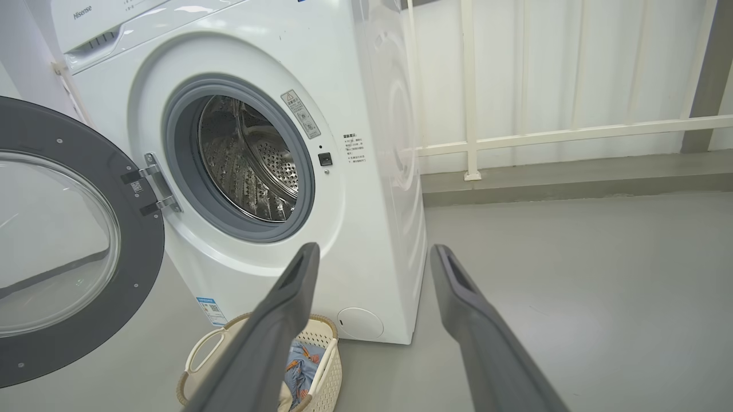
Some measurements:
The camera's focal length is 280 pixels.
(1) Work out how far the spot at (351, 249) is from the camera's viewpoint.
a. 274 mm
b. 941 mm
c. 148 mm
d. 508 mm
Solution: d.
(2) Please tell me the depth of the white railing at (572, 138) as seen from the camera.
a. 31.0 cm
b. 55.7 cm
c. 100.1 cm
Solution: c.
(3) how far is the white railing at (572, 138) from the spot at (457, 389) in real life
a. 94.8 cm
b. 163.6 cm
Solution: a.
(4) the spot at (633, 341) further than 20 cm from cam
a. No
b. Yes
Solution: b.
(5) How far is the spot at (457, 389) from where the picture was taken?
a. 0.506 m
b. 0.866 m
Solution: a.
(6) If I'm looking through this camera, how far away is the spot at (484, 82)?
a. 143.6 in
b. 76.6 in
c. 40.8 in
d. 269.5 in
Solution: c.
